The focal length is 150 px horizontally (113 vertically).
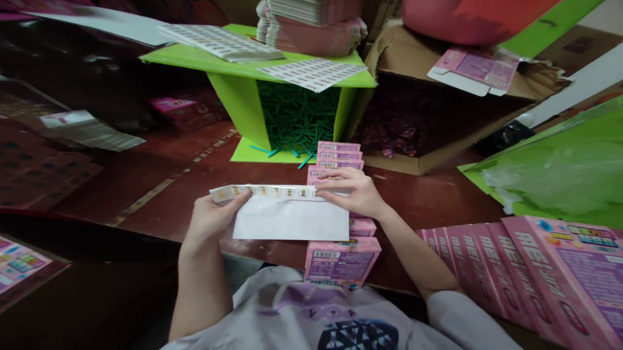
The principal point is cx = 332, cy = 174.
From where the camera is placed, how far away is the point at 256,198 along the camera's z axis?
26.8cm

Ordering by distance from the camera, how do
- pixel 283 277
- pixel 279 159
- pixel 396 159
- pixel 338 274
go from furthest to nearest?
pixel 396 159 → pixel 279 159 → pixel 283 277 → pixel 338 274

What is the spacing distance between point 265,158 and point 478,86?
0.635 meters

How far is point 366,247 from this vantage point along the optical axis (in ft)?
0.934

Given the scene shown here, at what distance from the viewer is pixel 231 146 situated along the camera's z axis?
0.613 metres

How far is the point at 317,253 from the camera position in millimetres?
281

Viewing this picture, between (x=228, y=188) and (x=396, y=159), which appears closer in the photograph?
(x=228, y=188)

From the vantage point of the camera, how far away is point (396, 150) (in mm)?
696

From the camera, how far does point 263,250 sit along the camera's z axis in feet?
1.312

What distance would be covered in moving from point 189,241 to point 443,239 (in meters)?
0.521

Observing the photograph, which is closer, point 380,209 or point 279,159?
point 380,209

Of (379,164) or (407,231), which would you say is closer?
(407,231)

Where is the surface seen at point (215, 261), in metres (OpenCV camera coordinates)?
(-0.195, 0.192, 0.257)

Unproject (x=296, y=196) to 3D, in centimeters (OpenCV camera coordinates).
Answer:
(-6.0, 5.0, 26.2)

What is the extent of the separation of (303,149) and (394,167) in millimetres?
384

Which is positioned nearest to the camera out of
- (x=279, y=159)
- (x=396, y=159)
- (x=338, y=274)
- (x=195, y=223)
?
(x=195, y=223)

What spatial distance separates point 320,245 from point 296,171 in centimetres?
36.7

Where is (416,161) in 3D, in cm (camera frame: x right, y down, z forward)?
(36.9, -7.4, 67.8)

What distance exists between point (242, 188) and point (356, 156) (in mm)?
312

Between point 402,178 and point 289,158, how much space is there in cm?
45.6

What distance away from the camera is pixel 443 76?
32.0cm

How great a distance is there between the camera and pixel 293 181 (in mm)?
550

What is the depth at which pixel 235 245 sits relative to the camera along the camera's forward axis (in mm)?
398
